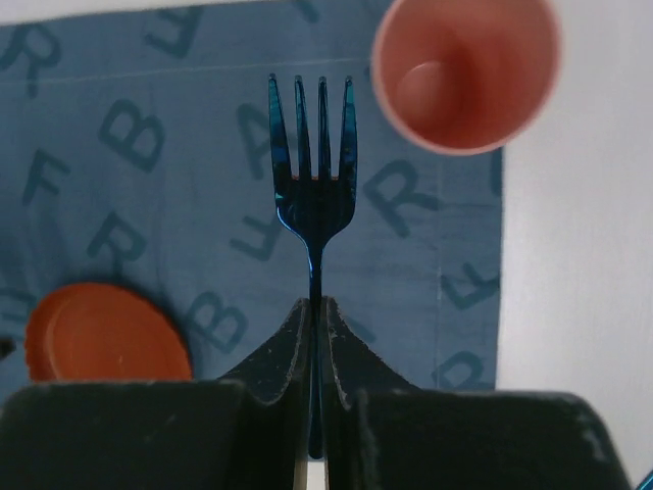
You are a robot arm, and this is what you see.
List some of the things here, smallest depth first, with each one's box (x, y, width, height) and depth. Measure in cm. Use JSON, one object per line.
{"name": "pink cup", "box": [372, 0, 188, 155], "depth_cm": 30.0}
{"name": "blue letter-print placemat", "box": [0, 0, 502, 389], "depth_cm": 34.7}
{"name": "orange plate", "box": [26, 283, 166, 99], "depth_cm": 39.3}

